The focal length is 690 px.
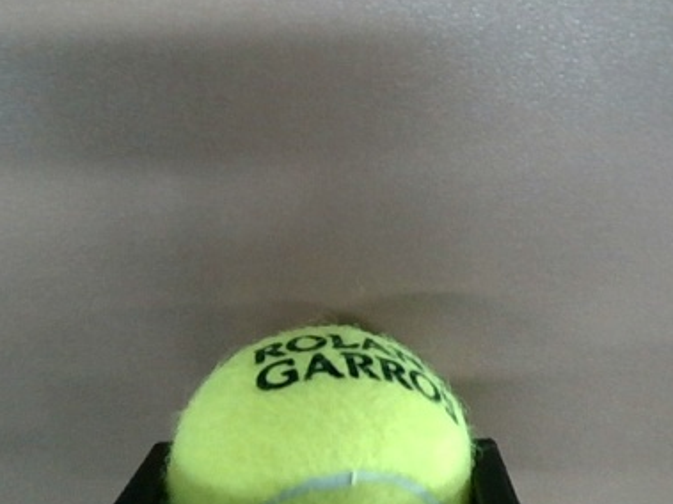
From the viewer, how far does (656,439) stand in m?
0.177

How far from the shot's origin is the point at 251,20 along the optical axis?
15.4 centimetres

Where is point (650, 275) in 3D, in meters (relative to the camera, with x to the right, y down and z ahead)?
(0.077, 0.006, 0.165)

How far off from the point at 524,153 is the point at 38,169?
115mm

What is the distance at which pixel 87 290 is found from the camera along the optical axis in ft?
0.567

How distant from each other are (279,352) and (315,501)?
0.031 meters

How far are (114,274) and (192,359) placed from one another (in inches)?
1.13

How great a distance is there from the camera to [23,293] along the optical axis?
0.571ft

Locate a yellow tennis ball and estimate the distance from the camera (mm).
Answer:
[325, 487], 121 mm

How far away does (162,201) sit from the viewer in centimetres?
16.6

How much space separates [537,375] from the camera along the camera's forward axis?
0.174 metres

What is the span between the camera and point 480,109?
6.15 inches

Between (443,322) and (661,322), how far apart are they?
0.179ft

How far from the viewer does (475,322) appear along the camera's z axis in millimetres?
170

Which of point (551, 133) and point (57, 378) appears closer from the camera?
point (551, 133)

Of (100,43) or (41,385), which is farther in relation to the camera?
(41,385)

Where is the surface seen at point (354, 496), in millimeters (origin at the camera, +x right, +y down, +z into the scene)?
(3, 42, 122)
